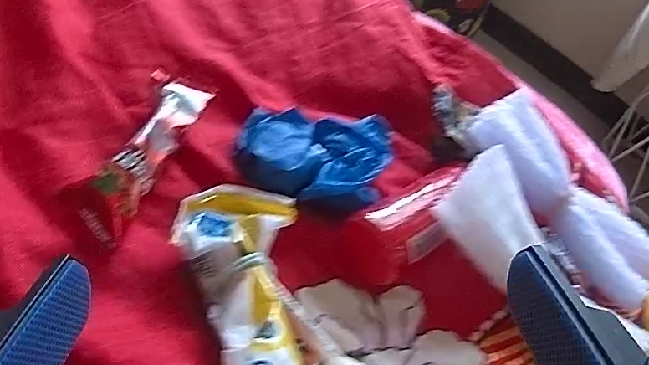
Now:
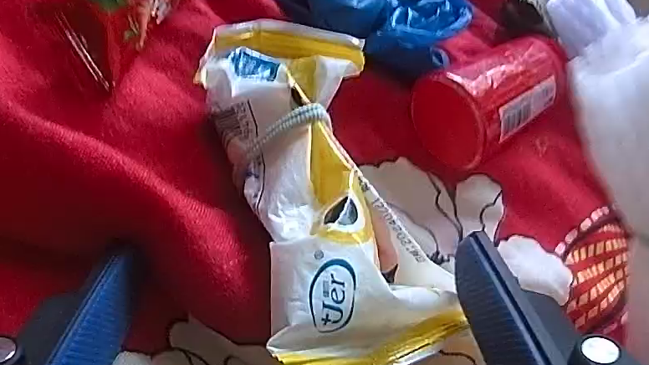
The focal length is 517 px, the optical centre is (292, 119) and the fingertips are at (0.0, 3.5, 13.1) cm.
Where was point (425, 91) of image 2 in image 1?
[350, 228]
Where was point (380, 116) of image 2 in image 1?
[316, 249]
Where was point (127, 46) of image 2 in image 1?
[124, 216]
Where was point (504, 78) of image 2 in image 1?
[413, 213]
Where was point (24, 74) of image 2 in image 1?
[52, 237]
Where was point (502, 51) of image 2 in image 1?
[424, 182]
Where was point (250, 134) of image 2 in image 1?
[213, 273]
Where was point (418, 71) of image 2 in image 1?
[349, 209]
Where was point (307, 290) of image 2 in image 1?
out of view
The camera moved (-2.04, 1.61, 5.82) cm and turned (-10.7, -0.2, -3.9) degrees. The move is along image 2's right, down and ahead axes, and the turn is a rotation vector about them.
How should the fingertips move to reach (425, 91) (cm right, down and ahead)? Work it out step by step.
Same point in image 1: (350, 228)
Lens distortion: small
Corrected for the turn = (350, 228) rotated by (10.7, 0.2, 3.9) degrees = (346, 134)
Disparity in x = 346 − 425 = -79 px
Pixels from centre = 346 − 292 = 54 px
Depth = (focal length × move right − pixels from centre × move ahead) / disparity = (517 × (-2.04) − 54 × 5.82) / (-79) = (-1054.68 − 314.28) / (-79) = -1368.96 / (-79) = 17.3 cm
Right of the camera = (x − centre x) × depth / focal length = (425 − 292) × 17.3 / 517 = 4.5 cm
Down from the camera = (y − centre y) × depth / focal length = (91 − 119) × 17.3 / 517 = -0.9 cm
From the fingertips = (right, down, depth) − fingertips = (4.5, -0.9, 17.3) − (0.0, 3.5, 13.1) = (4.5, -4.4, 4.2) cm
Between the fingers? no
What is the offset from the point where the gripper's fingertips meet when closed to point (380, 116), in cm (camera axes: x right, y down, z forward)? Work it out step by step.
Same point in image 1: (316, 249)
Lens distortion: small
Corrected for the turn = (316, 249) rotated by (10.7, 0.2, 3.9) degrees = (312, 151)
Disparity in x = 312 − 380 = -68 px
Pixels from centre = 312 − 292 = 20 px
Depth = (focal length × move right − pixels from centre × move ahead) / disparity = (517 × (-2.04) − 20 × 5.82) / (-68) = (-1054.68 − 116.4) / (-68) = -1171.08 / (-68) = 17.2 cm
Right of the camera = (x − centre x) × depth / focal length = (380 − 292) × 17.2 / 517 = 2.9 cm
Down from the camera = (y − centre y) × depth / focal length = (116 − 119) × 17.2 / 517 = -0.1 cm
From the fingertips = (right, down, depth) − fingertips = (2.9, -0.1, 17.2) − (0.0, 3.5, 13.1) = (2.9, -3.6, 4.1) cm
Between the fingers? no
